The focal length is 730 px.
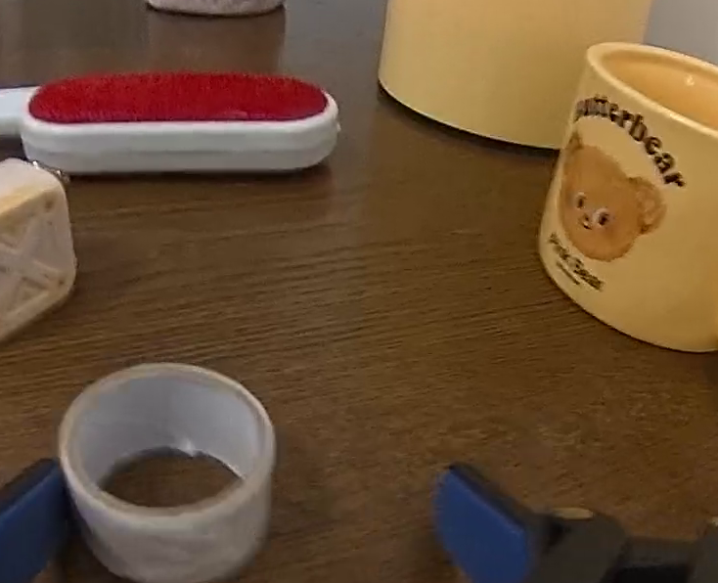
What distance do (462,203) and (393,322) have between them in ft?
0.285

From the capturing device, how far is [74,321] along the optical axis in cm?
20.5

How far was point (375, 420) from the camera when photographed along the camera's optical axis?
0.623ft

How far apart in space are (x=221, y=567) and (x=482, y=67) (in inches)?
10.32

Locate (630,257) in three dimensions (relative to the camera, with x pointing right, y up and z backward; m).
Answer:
(0.087, 0.011, -0.220)

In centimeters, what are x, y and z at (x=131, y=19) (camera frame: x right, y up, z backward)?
(-15.6, 19.4, -47.2)

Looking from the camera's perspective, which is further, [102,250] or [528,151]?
[528,151]

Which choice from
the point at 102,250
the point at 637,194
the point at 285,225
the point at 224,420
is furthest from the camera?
the point at 285,225

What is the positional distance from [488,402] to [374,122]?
189mm

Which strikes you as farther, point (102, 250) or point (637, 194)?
point (102, 250)

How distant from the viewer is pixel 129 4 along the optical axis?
50.9 centimetres

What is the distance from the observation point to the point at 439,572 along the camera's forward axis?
0.505 feet

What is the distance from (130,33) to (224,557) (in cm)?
39.4

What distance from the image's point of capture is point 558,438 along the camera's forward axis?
192 mm

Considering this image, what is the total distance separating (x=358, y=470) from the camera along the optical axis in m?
0.175

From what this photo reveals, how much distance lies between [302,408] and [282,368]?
0.053ft

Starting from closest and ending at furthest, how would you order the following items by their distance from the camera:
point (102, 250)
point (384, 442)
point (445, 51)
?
point (384, 442) < point (102, 250) < point (445, 51)

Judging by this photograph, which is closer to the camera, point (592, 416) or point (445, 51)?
point (592, 416)

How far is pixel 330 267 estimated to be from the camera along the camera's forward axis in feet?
0.802

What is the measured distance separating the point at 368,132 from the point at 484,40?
2.80 inches

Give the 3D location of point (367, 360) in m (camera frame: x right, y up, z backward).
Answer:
(0.002, -0.020, -0.209)

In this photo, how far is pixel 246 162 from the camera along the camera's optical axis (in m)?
0.278

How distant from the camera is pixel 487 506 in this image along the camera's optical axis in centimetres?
11.5
